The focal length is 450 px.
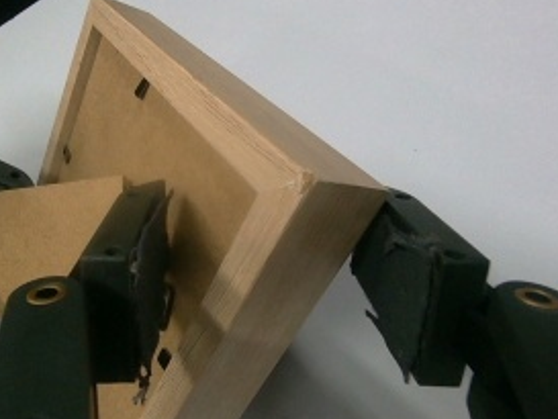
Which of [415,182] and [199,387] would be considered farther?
[415,182]

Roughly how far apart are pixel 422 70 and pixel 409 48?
1.9 centimetres

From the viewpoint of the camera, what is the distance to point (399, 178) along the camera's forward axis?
191 millimetres

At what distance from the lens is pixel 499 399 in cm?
6.7

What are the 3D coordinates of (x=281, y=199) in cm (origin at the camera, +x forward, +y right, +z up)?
(7.0, 0.0, 0.2)

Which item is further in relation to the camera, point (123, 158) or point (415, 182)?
point (415, 182)

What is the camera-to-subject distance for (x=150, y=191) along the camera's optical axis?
0.09 metres

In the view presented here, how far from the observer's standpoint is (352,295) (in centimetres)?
16.6

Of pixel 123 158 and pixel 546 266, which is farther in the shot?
pixel 546 266

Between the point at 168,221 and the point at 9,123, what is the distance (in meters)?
0.27

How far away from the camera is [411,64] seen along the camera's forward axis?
0.23m

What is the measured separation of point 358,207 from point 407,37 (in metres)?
0.19

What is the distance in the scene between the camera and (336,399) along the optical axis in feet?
0.48

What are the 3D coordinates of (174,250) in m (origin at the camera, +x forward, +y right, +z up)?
(0.094, -0.023, -0.009)

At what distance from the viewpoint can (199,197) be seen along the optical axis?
9.0 cm

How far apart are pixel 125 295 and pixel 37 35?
39.8 cm

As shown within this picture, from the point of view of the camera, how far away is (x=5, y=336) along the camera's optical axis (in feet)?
0.17

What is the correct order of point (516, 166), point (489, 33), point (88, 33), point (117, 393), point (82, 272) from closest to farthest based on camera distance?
point (82, 272) < point (117, 393) < point (88, 33) < point (516, 166) < point (489, 33)

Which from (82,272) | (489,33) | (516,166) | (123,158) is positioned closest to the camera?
(82,272)

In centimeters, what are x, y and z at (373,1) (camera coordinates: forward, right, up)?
(27.0, 5.5, 12.4)

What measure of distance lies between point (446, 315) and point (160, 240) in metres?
0.05

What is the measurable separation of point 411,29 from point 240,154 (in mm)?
204

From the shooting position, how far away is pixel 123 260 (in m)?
0.07
